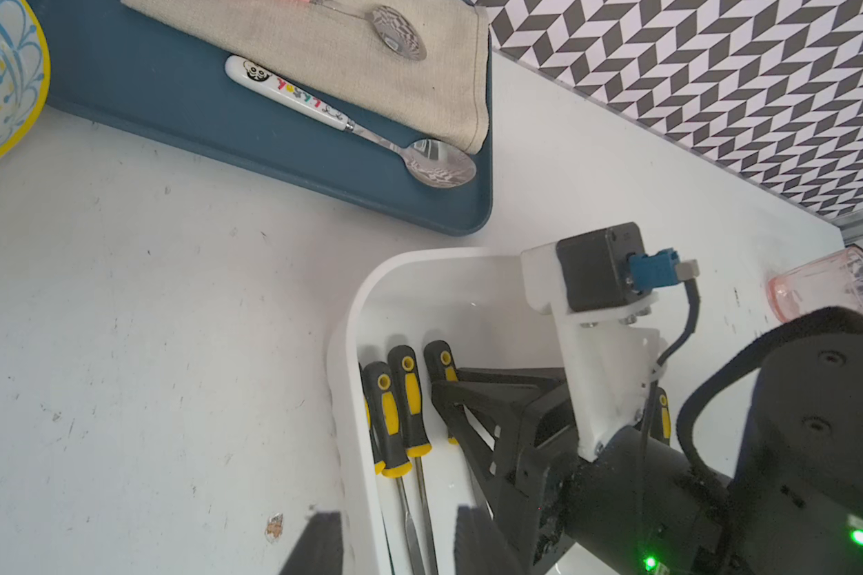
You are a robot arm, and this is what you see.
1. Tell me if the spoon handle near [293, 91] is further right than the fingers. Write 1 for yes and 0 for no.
0
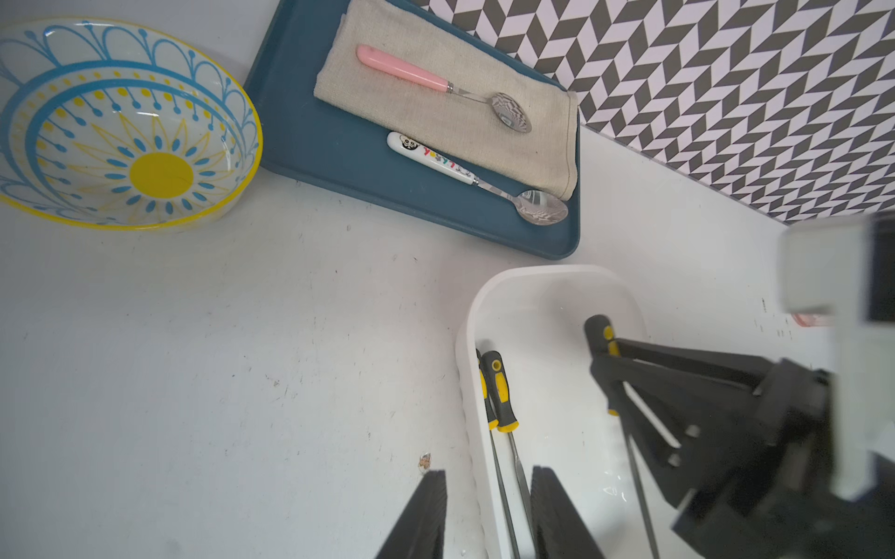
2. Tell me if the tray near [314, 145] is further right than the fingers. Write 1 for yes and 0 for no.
0
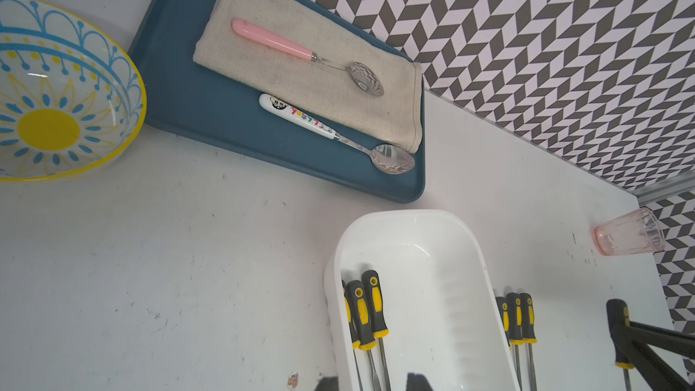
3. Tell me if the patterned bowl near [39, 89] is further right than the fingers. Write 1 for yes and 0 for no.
0
